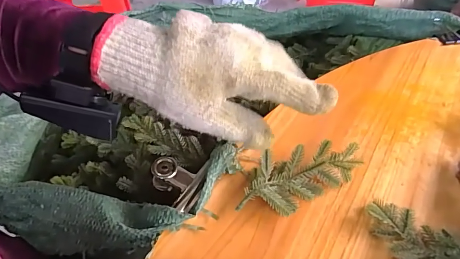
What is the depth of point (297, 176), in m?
0.281
